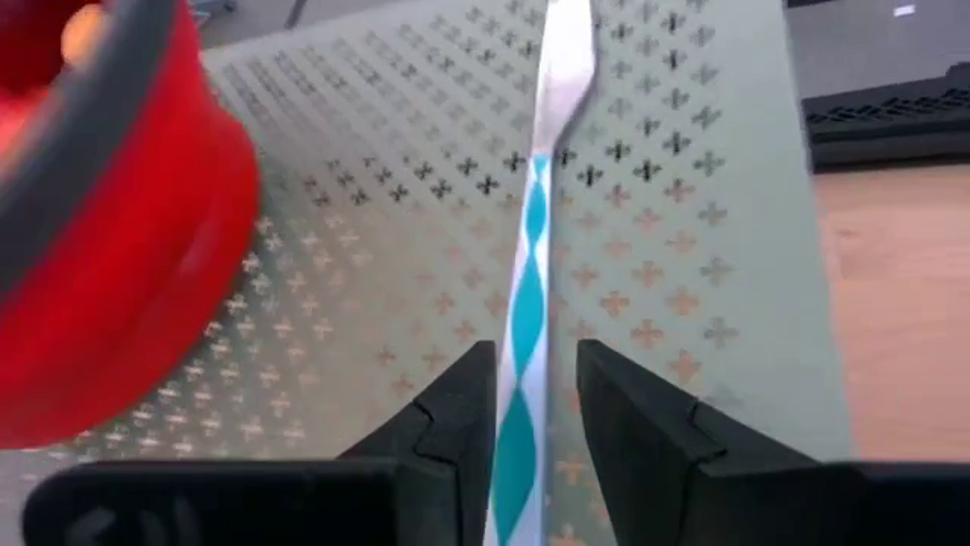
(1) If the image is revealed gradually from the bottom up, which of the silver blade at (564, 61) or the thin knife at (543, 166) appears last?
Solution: the silver blade
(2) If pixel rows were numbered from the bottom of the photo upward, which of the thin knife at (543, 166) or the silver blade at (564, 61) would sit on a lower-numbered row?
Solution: the thin knife
